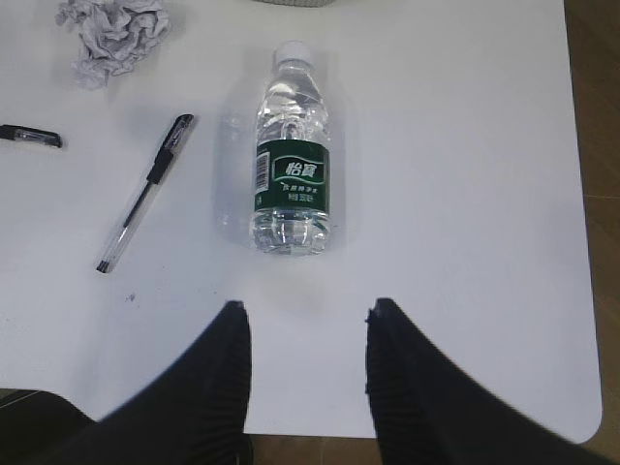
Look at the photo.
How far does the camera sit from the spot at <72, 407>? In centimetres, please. Looks like 36.2 cm.
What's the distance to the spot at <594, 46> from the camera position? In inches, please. 50.6 in from the camera.
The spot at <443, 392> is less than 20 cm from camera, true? Yes.
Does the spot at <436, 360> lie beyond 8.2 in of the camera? No.
